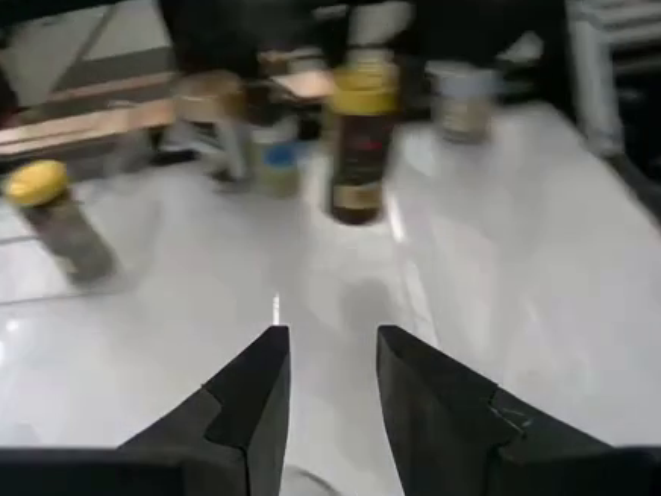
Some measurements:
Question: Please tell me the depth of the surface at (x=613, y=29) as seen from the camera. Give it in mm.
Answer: About 656 mm from the camera.

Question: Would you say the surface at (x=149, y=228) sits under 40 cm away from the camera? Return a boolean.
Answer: False

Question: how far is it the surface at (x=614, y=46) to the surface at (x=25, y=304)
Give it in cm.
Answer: About 71.2 cm apart.

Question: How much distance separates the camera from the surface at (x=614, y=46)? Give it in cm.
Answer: 61.5 cm or so.

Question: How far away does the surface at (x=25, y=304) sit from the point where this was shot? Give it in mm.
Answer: About 436 mm from the camera.

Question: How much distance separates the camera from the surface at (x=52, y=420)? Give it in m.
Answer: Looks like 0.346 m.

